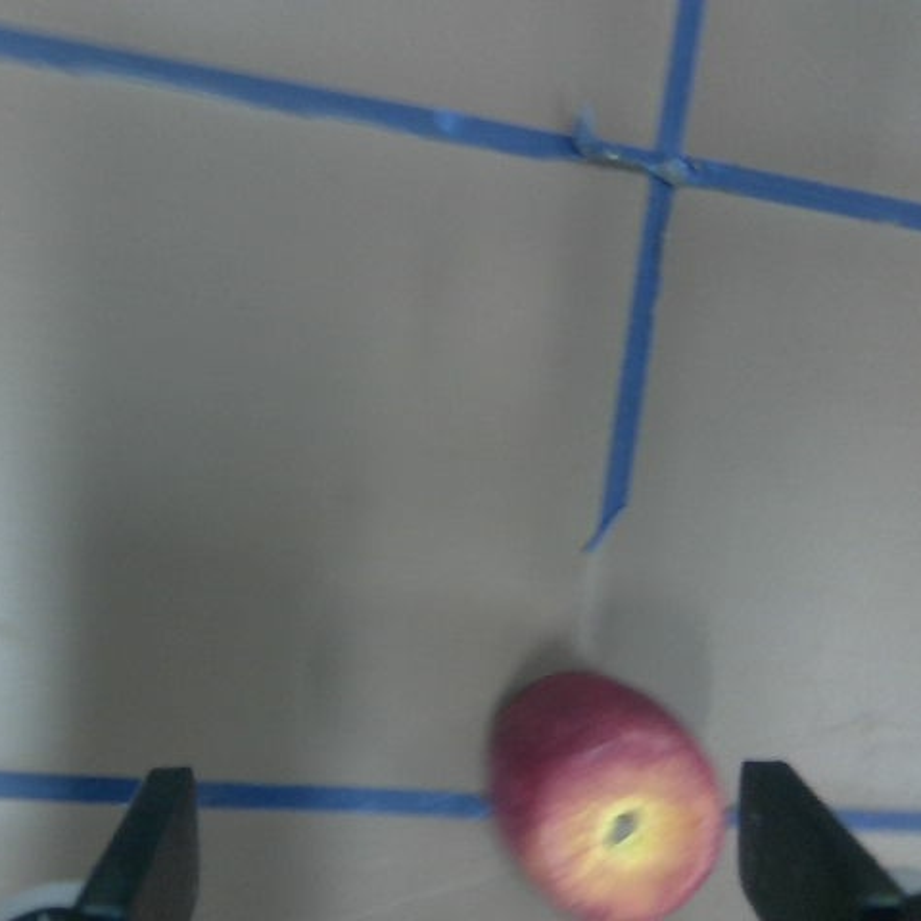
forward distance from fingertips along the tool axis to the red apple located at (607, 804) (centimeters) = 10.3
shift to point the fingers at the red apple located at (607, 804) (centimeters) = right: 5.2 and down: 5.7
